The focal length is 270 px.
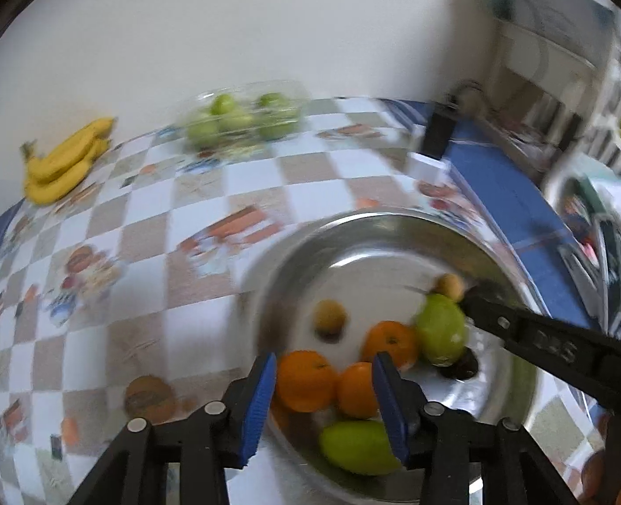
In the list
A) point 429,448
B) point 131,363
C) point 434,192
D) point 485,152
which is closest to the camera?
point 429,448

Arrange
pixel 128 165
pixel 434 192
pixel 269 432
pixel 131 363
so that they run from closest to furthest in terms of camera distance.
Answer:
pixel 269 432 < pixel 131 363 < pixel 434 192 < pixel 128 165

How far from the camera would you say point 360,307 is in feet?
0.687

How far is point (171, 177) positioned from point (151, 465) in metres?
0.337

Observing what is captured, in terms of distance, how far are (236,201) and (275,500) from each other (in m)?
0.273

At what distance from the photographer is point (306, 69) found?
41.0cm

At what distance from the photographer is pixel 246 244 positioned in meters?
0.246

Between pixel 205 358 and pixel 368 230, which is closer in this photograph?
pixel 205 358

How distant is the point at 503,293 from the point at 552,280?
4.97 inches

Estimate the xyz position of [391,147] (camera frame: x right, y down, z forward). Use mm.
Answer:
(114, -153, 358)

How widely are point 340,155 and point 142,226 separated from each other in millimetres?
257

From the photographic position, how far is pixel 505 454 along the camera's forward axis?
43 millimetres

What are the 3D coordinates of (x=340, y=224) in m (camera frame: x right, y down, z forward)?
(0.025, -0.023, 0.222)

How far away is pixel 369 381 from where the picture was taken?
0.479 feet

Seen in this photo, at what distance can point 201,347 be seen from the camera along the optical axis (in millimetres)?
188

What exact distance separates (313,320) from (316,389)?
2.47 inches

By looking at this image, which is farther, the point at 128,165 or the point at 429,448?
the point at 128,165

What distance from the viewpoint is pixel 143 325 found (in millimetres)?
196

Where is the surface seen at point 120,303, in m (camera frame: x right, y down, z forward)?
(-0.181, 0.042, 0.207)

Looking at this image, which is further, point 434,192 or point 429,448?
point 434,192

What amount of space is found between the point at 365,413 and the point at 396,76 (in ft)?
1.852

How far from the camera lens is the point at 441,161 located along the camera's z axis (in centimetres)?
29.7

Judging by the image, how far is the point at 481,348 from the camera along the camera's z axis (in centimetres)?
18.6
